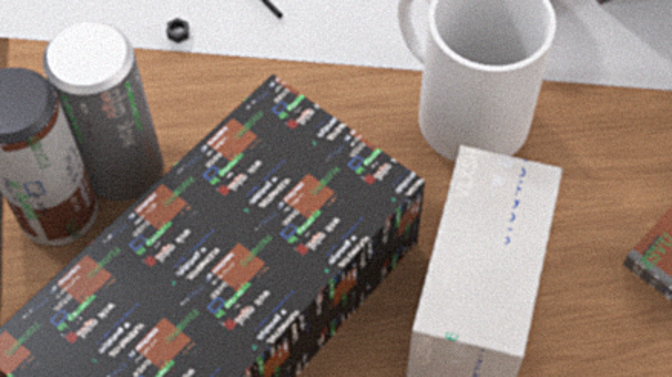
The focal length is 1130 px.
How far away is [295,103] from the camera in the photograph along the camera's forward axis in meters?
0.717

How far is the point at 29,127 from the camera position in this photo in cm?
64.9

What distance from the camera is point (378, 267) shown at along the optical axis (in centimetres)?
71.7

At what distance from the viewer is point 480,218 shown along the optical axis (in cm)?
68.1

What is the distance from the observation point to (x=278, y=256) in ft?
2.173

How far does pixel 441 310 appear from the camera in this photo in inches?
25.62

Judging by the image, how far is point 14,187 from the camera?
0.691 metres

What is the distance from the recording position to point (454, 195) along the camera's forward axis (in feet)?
2.262
